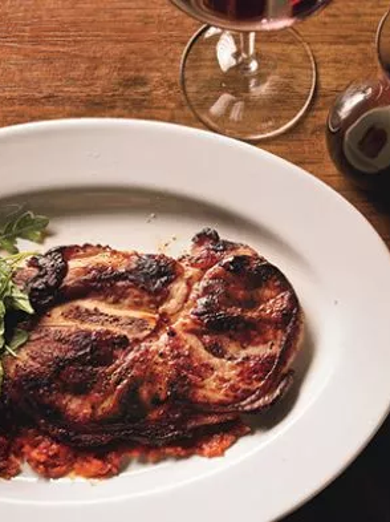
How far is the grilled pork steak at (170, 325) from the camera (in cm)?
50.3
